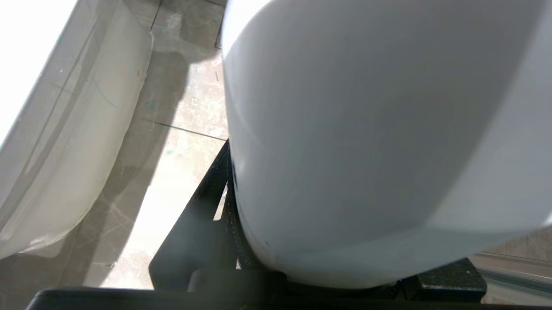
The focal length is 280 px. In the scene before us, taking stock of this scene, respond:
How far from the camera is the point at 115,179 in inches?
23.30

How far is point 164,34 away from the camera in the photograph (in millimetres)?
699

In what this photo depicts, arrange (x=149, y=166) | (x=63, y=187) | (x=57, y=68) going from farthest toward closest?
(x=149, y=166) → (x=63, y=187) → (x=57, y=68)

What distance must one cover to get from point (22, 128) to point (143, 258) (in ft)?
1.385

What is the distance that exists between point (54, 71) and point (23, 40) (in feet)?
0.094

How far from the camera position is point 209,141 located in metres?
0.657

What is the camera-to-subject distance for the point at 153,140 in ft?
2.063

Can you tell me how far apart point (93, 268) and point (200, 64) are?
1.677ft

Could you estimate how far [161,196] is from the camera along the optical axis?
60.4cm

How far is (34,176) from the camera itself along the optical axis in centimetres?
29.3

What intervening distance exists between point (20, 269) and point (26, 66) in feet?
1.628

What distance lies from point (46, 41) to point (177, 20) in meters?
0.550

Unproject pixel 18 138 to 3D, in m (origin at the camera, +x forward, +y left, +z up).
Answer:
(0.225, 0.211, 0.012)

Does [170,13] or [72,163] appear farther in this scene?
[170,13]

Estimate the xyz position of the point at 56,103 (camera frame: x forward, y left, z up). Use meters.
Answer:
(0.257, 0.205, 0.047)

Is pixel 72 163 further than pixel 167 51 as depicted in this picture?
No

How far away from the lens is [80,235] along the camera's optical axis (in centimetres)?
55.2

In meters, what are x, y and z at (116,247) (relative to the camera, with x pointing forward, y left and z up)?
(0.561, 0.325, -0.192)

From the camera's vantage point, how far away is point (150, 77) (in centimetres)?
66.1

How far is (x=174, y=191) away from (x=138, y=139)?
0.471 feet

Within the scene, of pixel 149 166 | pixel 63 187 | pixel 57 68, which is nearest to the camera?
pixel 57 68

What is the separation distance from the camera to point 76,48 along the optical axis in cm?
25.7

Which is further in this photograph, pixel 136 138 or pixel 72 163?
pixel 136 138
